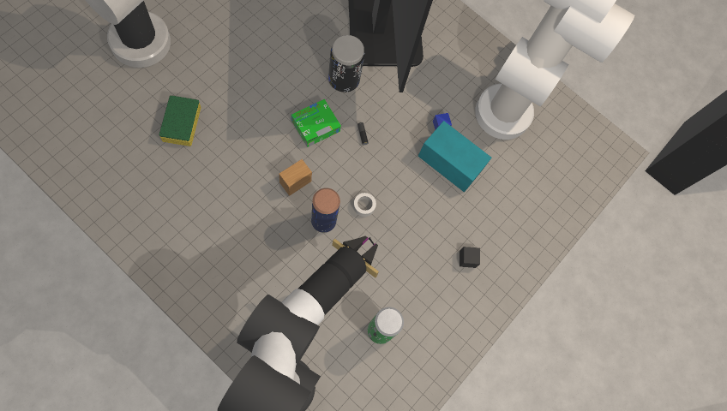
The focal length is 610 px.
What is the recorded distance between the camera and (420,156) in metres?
1.35

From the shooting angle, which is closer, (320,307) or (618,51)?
(320,307)

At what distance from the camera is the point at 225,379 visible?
206.5 cm

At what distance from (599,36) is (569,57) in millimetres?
1634

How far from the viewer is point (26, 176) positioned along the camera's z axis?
2.22 meters

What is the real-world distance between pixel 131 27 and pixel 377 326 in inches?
31.20

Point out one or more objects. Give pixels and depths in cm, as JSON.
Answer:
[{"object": "can", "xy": [325, 210], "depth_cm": 115.7}, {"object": "box", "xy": [315, 122], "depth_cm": 132.8}, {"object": "cube", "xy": [469, 257], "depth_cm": 125.9}]

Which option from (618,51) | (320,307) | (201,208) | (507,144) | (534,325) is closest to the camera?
(320,307)

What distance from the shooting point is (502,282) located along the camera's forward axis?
50.61 inches

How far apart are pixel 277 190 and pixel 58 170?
45.1cm

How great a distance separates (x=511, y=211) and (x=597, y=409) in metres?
1.19

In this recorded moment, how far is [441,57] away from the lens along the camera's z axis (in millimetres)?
1449

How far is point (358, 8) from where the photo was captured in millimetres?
1458

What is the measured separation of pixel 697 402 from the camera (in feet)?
7.22

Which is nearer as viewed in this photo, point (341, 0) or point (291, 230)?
point (291, 230)

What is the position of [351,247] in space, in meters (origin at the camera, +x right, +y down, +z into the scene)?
(-0.020, 0.073, 1.046)

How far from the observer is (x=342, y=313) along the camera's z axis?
123.1 centimetres

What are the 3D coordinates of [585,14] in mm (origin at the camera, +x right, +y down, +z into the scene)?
(396, -342, 1091)
